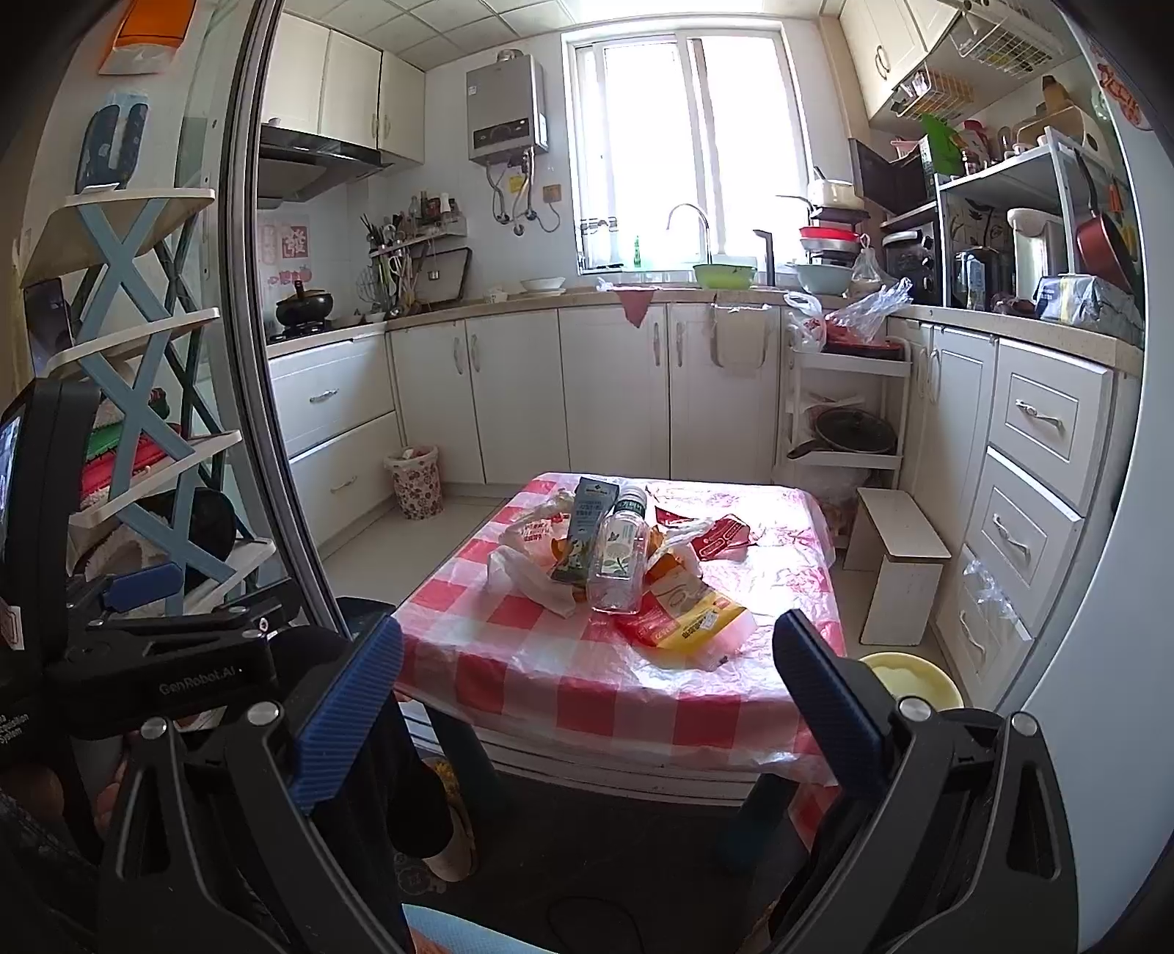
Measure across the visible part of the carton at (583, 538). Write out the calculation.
Real size ≈ 12.3 cm
Opposite edges: (570, 584), (600, 480)
Size in the image = √((600 - 570)² + (584 - 480)²) = 108 px
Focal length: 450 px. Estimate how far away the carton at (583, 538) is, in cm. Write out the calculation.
Distance from the camera = focal length × real size / size in the image = 450 × 12.3 / 108 = 51.2 cm
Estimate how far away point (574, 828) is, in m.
0.599
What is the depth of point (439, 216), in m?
1.824
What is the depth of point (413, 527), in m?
1.662
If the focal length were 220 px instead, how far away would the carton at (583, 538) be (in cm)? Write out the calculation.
Distance from the camera = focal length × real size / size in the image = 220 × 12.3 / 108 = 25.1 cm
